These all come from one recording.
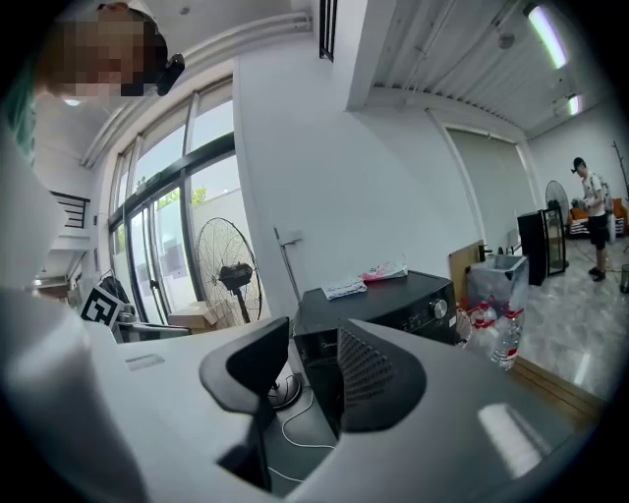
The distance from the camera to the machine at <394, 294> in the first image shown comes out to 49.8 cm.
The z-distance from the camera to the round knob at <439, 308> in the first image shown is 38.6 cm.
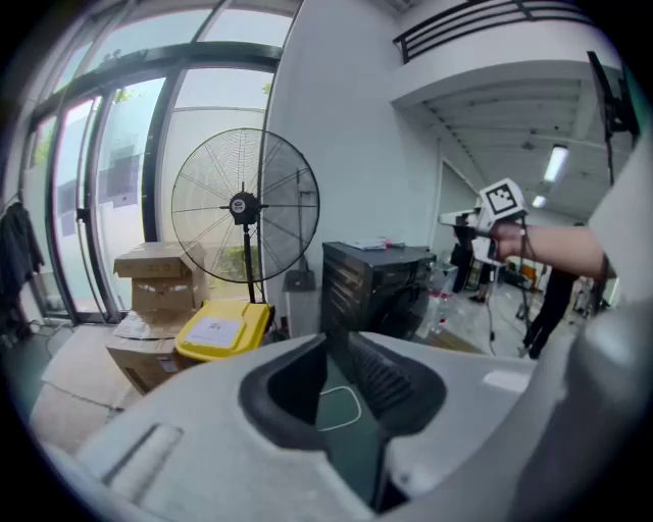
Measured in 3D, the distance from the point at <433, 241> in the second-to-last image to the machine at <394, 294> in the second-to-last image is 105.0 cm.
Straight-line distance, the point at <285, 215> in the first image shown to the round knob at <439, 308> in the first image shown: 111.0 cm.
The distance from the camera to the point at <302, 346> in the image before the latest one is 41.4 cm.
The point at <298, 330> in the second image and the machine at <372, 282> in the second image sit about 79.7 cm from each other.
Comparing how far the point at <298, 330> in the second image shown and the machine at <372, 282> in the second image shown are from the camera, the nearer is the machine at <372, 282> in the second image shown.
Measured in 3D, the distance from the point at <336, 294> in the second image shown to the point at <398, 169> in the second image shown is 159.0 cm.
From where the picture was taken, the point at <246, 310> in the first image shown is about 97.1 cm away.
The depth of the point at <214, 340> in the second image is 43.4 cm.
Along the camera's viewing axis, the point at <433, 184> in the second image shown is 201.1 cm out.
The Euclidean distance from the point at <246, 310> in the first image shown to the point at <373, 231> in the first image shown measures 115.1 cm.
